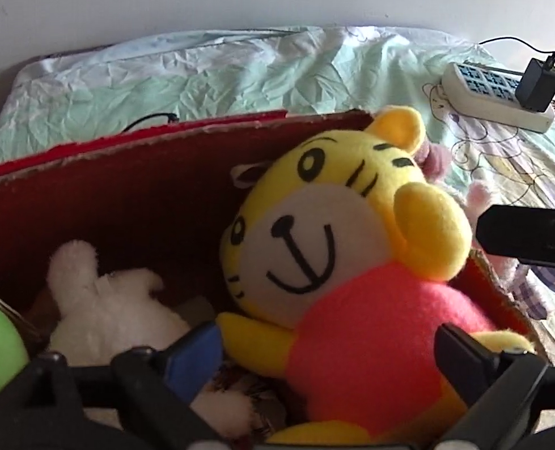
Q: dist the spot at x=409, y=46 to the yellow tiger plush at pixel x=333, y=268?
Options: 31.9 centimeters | 55.1 centimeters
A: 55.1 centimeters
Q: Work out how far the spot at x=313, y=427 is from the bed at pixel x=265, y=76.
Options: 42.1 centimeters | 13.4 centimeters | 7.6 centimeters | 23.7 centimeters
A: 42.1 centimeters
Q: Is the bed at pixel x=265, y=76 farther from the camera than the yellow tiger plush at pixel x=333, y=268, or is it the other way around?
Options: the bed | the yellow tiger plush
A: the bed
Q: Pick the farther one: the spot at x=448, y=270 or the spot at x=239, y=215.
Options: the spot at x=448, y=270 | the spot at x=239, y=215
A: the spot at x=239, y=215
Q: Depth to the spot at x=313, y=427, please.
Options: 2.8 centimeters | 9.5 centimeters | 5.2 centimeters | 17.3 centimeters
A: 17.3 centimeters
